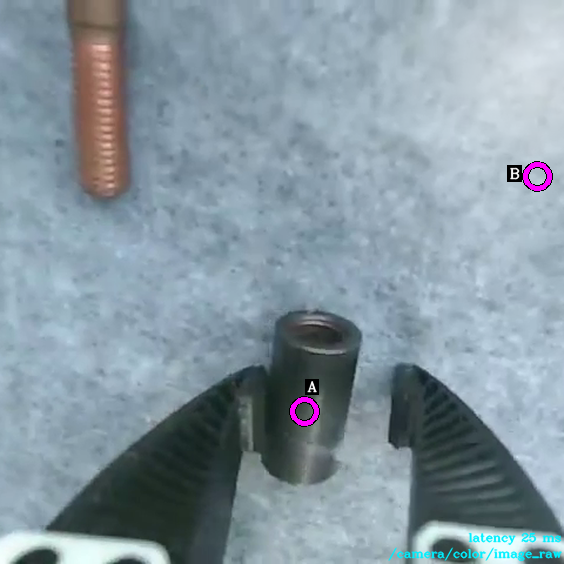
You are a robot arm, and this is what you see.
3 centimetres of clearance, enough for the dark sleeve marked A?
Yes
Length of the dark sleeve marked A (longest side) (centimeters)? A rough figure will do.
4 centimetres
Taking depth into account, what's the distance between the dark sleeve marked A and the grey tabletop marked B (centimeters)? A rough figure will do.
6 centimetres
